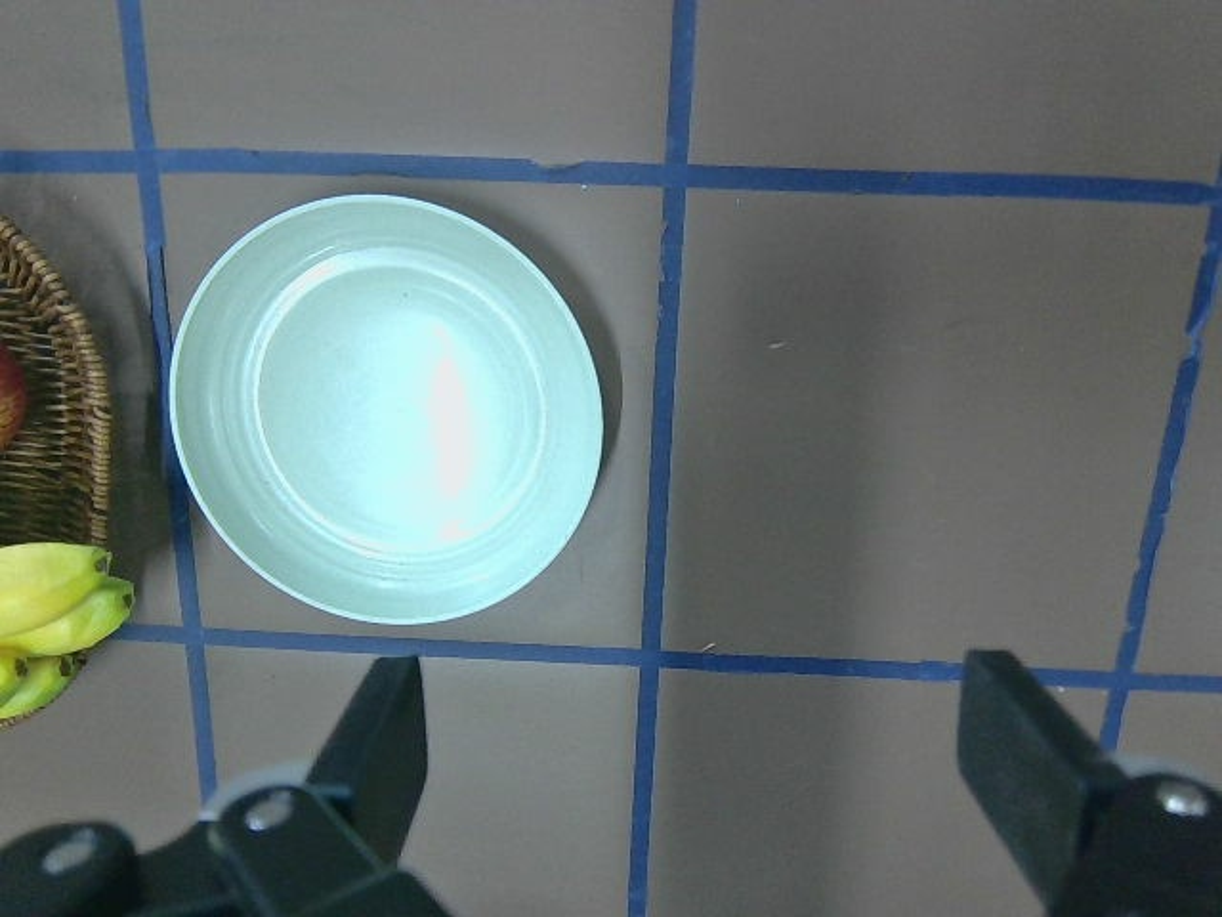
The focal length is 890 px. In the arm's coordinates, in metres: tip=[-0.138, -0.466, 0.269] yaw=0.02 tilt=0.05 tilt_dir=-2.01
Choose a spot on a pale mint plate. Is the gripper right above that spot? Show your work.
Pale mint plate: pixel (388, 409)
Where the gripper would land: (676, 395)
Gap right in the picture ~ -0.135 m
Gap up in the picture ~ -0.003 m
Picture right, in the arm's axes = (cos(yaw), sin(yaw)) = (cos(0.02), sin(0.02)) = (1.000, 0.020)
Picture up, in the arm's axes = (-sin(yaw), cos(yaw)) = (-0.020, 1.000)
Move = gap right * picture right + gap up * picture up = -0.135 * (1.000, 0.020) + (-0.003) * (-0.020, 1.000) = (-0.135, -0.006) m
New position = tip + move = (-0.138, -0.466) + (-0.135, -0.006) = (-0.273, -0.472) m
Distance to move = sqrt((-0.135)**2 + (-0.006)**2) = 0.135 m
Lined up (within 0.02 m)? 0.135 >= 0.02, so no
